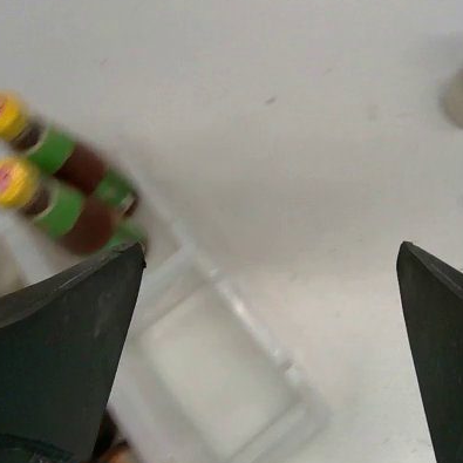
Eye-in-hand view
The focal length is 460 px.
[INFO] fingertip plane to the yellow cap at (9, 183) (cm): 11
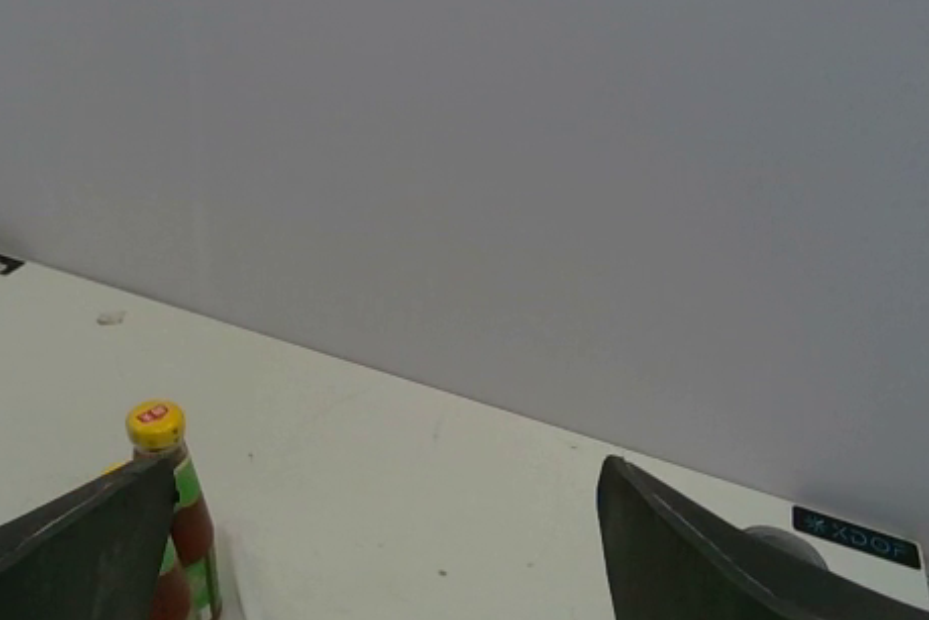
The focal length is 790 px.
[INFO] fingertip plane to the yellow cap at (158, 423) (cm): 19
